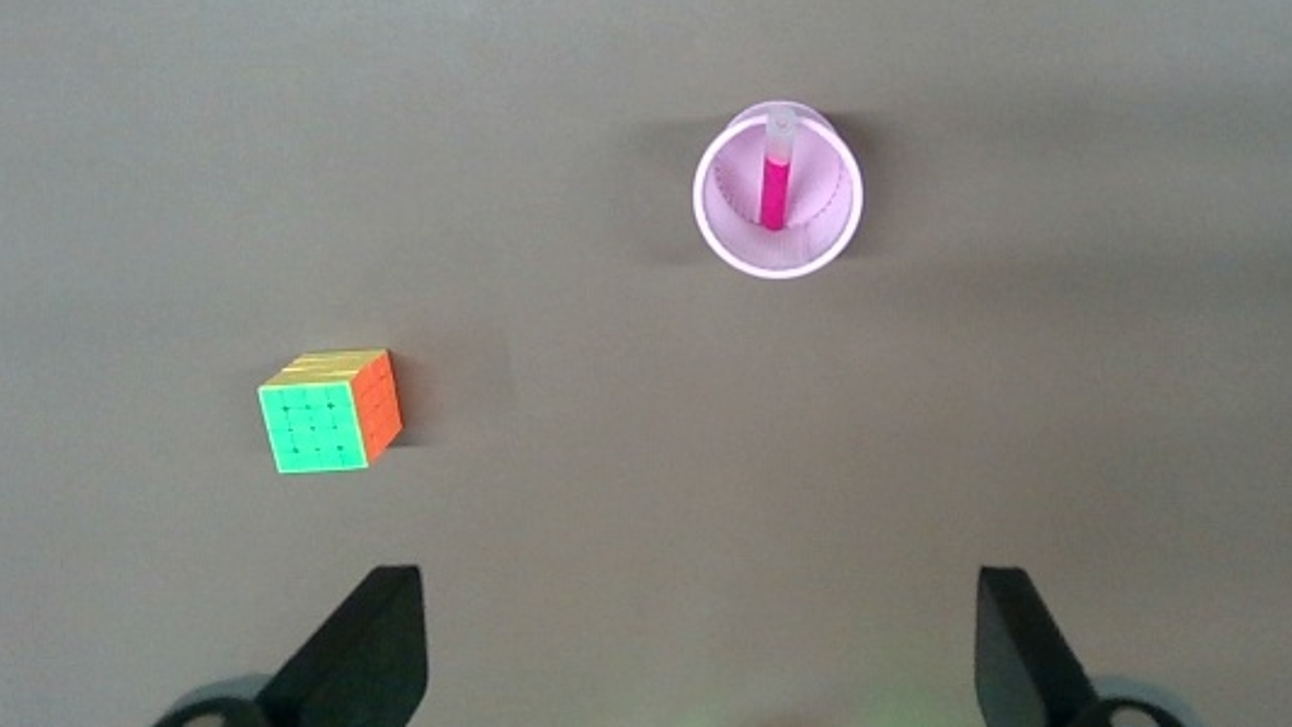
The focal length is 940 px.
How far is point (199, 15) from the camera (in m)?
0.578
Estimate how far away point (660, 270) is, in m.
0.617
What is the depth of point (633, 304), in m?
0.624
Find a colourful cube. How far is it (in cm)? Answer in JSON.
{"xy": [330, 405], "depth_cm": 58.5}
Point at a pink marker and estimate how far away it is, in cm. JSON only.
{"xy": [784, 119], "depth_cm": 48.5}
